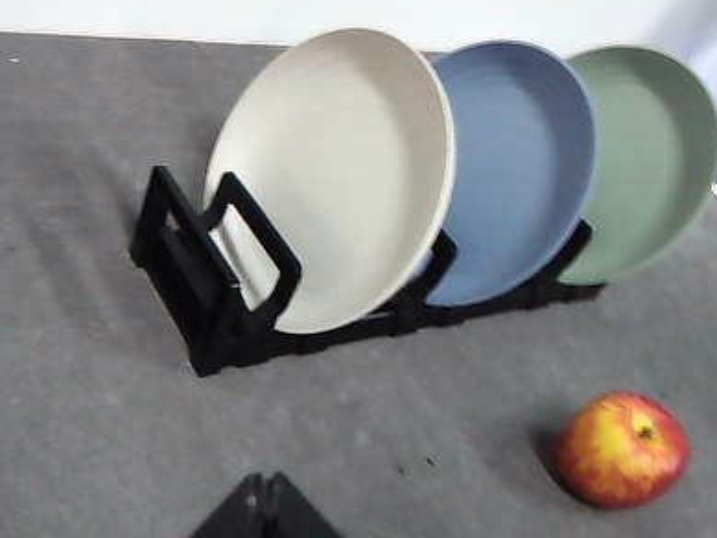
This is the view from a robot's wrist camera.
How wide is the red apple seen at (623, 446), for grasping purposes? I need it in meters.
Around 0.080 meters.
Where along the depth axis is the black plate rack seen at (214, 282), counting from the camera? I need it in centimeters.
Around 53.2 centimeters.
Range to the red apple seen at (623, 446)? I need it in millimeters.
Around 519 millimeters.
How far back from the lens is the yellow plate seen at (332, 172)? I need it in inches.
Around 22.5 inches.
